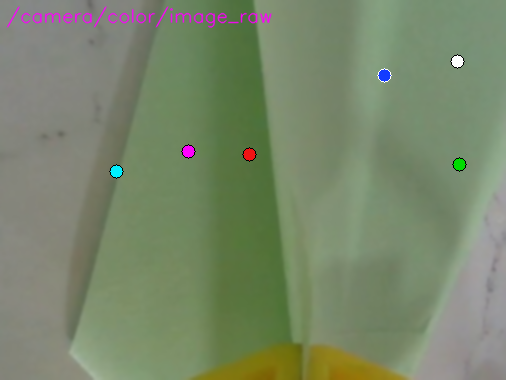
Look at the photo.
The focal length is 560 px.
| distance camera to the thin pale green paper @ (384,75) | 11 cm |
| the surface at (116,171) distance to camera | 8 cm |
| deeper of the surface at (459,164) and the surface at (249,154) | the surface at (459,164) |
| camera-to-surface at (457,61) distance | 12 cm |
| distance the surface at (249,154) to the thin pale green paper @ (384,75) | 3 cm |
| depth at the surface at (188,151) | 9 cm |
